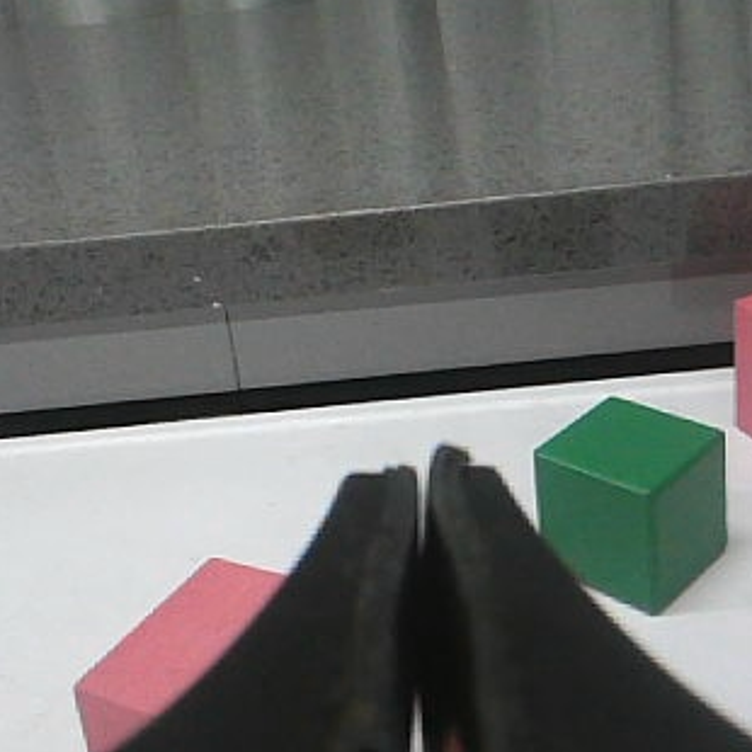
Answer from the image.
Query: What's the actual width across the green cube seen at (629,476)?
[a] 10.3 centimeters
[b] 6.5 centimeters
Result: b
